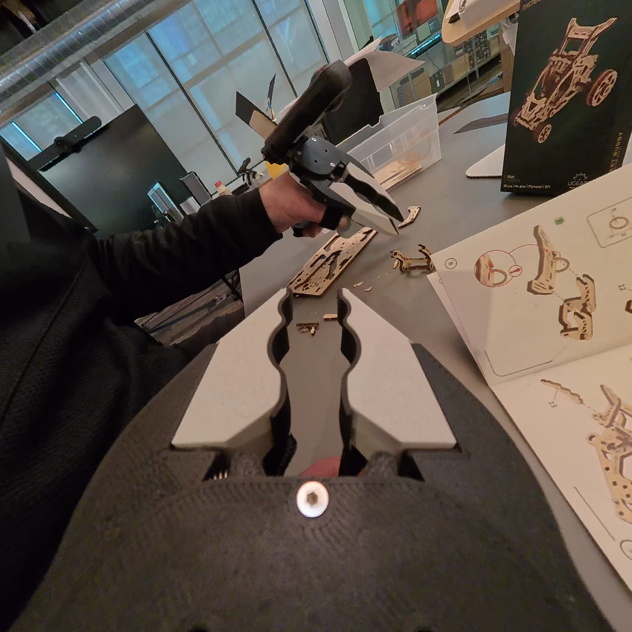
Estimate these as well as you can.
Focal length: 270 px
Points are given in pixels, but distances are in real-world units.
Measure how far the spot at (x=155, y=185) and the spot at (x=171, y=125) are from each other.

approximately 11.6 feet

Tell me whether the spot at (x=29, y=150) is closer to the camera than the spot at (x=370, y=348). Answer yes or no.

no

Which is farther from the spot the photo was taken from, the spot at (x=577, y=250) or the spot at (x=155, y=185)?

the spot at (x=155, y=185)

